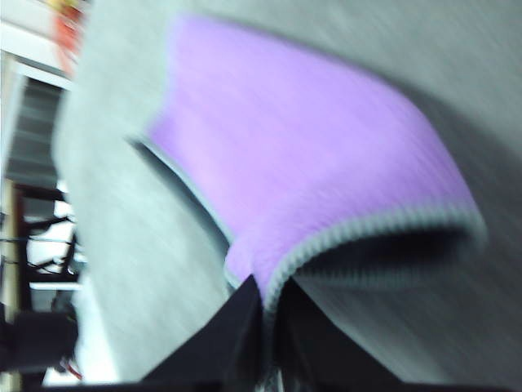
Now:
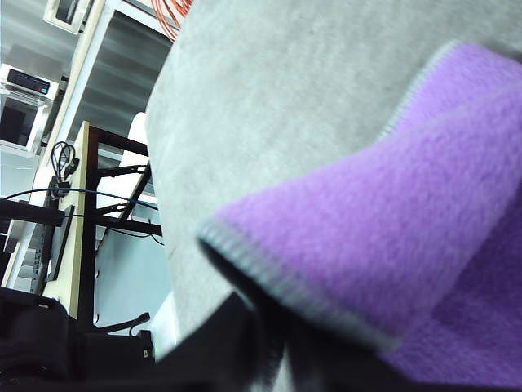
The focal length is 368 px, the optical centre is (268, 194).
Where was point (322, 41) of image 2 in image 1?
[153, 45]
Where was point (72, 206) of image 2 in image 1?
[3, 256]
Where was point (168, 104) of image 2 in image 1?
[70, 129]
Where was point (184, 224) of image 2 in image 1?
[89, 208]
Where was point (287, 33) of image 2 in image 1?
[136, 48]
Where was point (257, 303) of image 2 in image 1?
on the gripper
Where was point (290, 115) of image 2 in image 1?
[142, 99]
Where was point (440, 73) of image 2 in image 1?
[183, 38]
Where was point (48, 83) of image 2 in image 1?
out of view
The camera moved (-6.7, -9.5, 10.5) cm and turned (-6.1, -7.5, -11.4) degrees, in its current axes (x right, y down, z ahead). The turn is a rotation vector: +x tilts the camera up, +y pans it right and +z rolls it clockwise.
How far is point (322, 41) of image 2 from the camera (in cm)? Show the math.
In image 1: (153, 45)
Lens distortion: small
Without the rotation = (153, 45) rotated by (6.1, 7.5, 11.4) degrees = (235, -14)
Shift in x = 235 - 322 = -87 px
Pixels from centre = 235 - 268 = -33 px
Depth = (focal length * move right - pixels from centre * move ahead) / shift = (368 * (-6.7) - (-33) * 10.5) / (-87) = (-2465.6 - (-346.5)) / (-87) = -2119.1 / (-87) = 24.4 cm
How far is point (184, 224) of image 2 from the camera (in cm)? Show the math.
In image 1: (89, 208)
Lens distortion: small
Without the rotation = (89, 208) rotated by (6.1, 7.5, 11.4) degrees = (149, 140)
Shift in y = 140 - 224 = -84 px
Pixels from centre = 140 - 194 = -54 px
Depth = (focal length * move down - pixels from centre * move ahead) / shift = (368 * (-9.5) - (-54) * 10.5) / (-84) = (-3496 - (-567)) / (-84) = -2929 / (-84) = 34.9 cm
